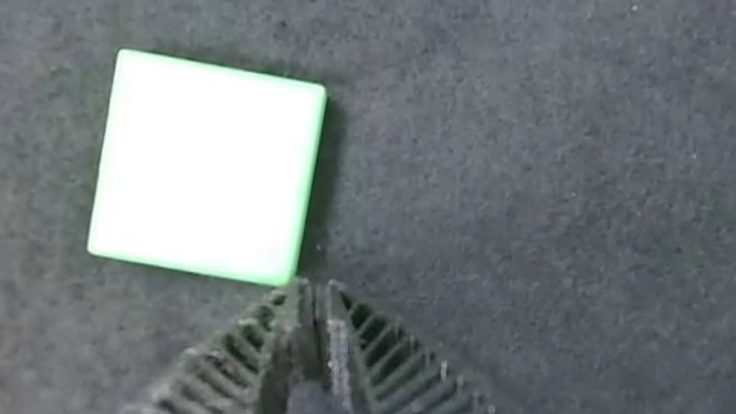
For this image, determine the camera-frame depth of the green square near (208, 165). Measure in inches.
about 5 in
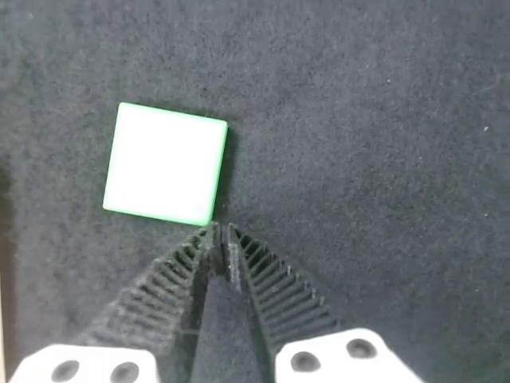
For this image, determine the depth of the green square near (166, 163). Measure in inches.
about 5 in
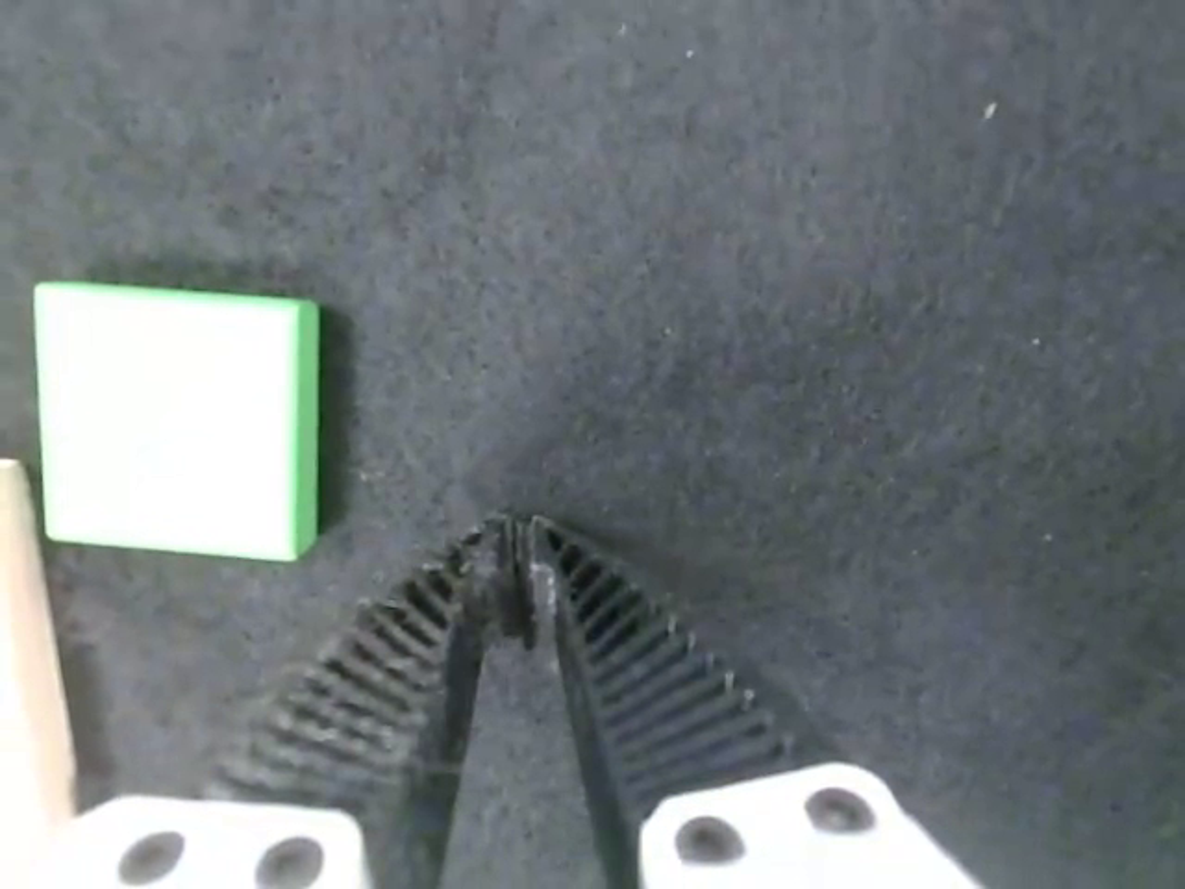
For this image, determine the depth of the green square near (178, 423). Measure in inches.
about 4 in
